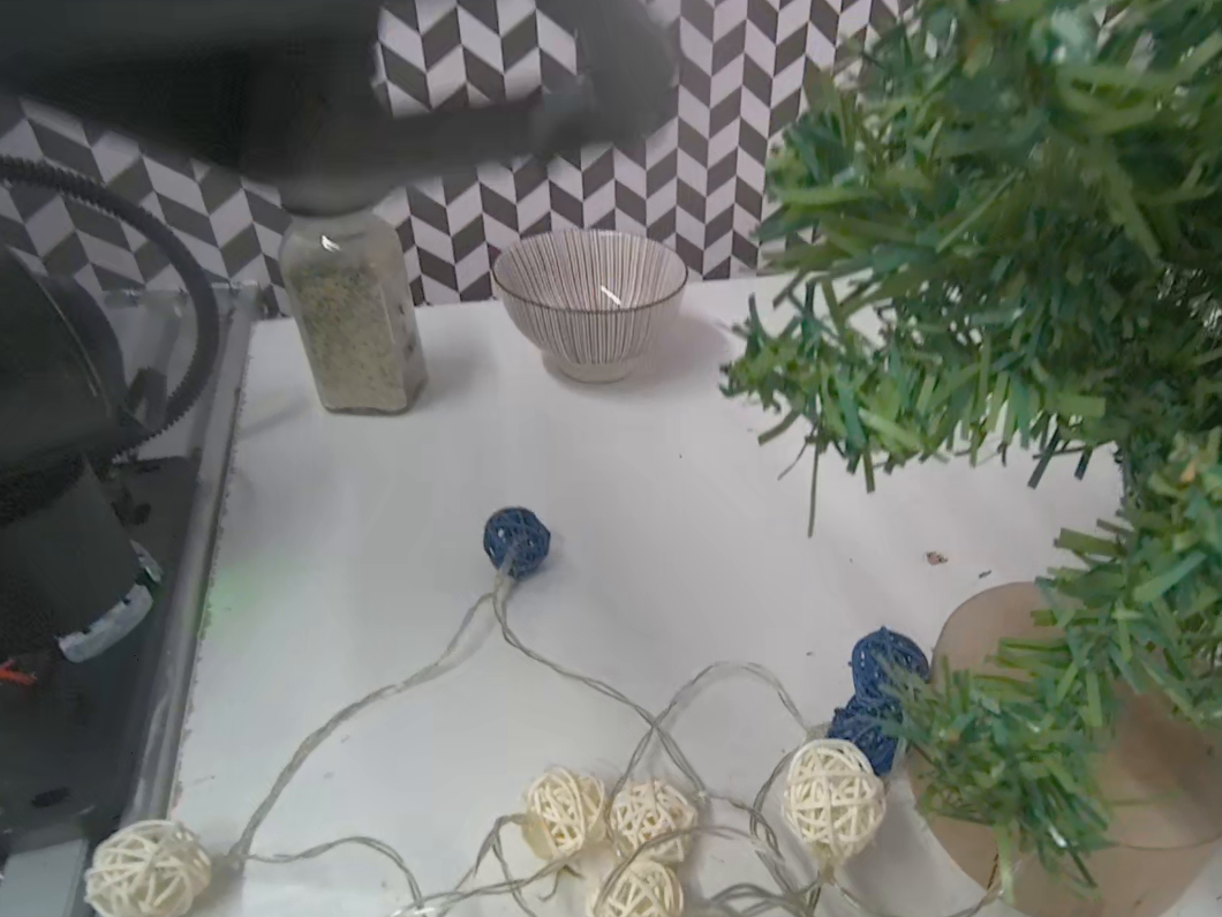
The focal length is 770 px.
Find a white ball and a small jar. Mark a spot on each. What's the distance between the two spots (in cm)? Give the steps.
White ball: pixel (143, 876), depth ~ 22.9 cm
Small jar: pixel (344, 275), depth ~ 40.0 cm
Difference in the image plane ~ 21.7 cm
Depth difference = 40.0 - 22.9 = 17.1 cm
Total distance = sqrt(difference in the image plane**2 + depth difference**2) = sqrt(21.7**2 + 17.1**2) = 27.6 cm
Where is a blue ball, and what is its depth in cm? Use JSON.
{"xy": [520, 540], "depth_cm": 35.2}
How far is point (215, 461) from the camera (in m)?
0.394
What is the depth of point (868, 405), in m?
0.149
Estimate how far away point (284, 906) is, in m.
0.241
